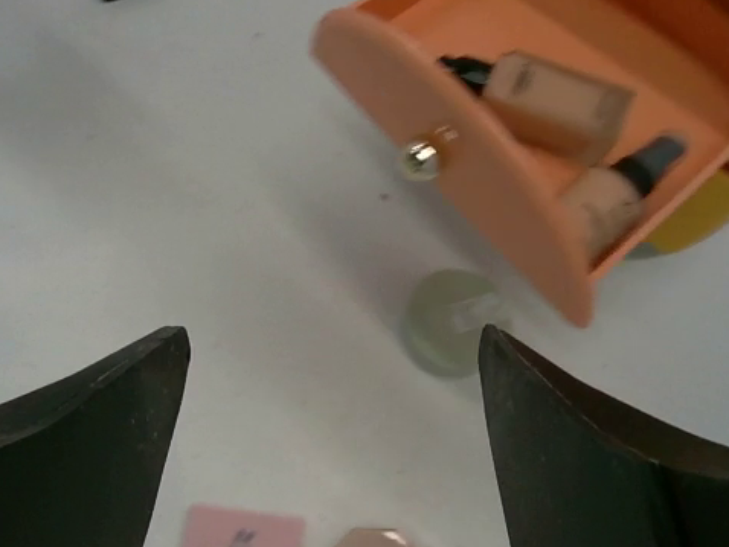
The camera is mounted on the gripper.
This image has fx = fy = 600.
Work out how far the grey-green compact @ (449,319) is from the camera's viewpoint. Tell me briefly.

43.6 cm.

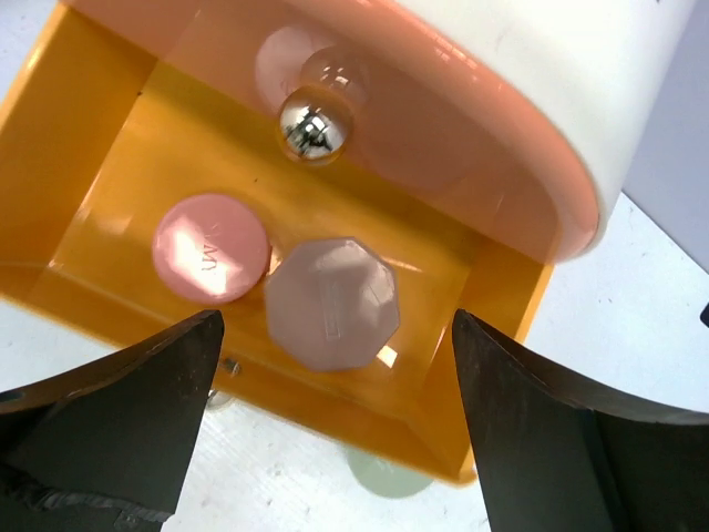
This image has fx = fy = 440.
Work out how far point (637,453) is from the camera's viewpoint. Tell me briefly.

5.4 cm.

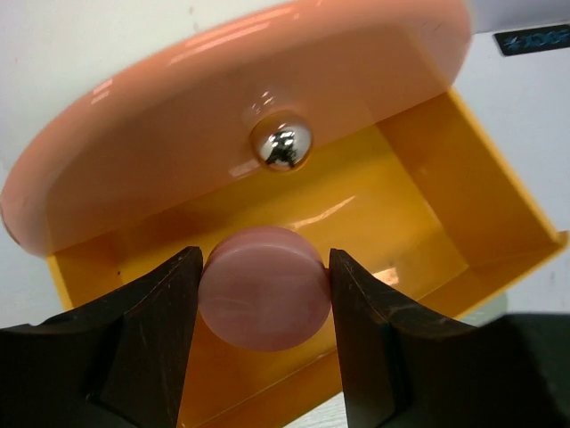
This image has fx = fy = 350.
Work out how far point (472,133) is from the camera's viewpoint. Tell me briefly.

18.2 cm.

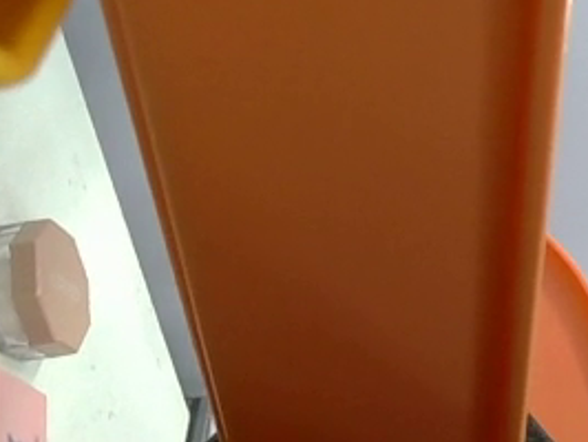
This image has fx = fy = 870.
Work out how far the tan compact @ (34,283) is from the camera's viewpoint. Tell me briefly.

42.4 cm.

